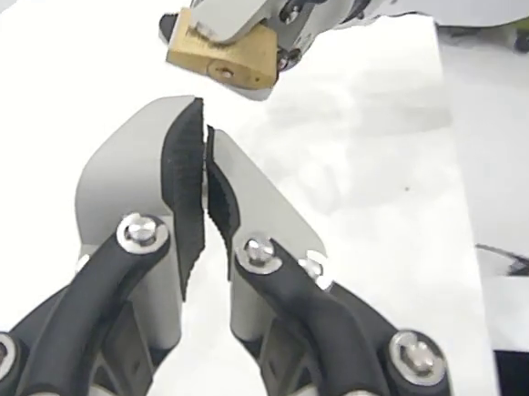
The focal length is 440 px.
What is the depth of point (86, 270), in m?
0.08
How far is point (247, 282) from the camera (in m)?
0.09
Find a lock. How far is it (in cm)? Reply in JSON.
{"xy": [239, 64], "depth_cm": 17.2}
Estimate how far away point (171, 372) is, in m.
0.27
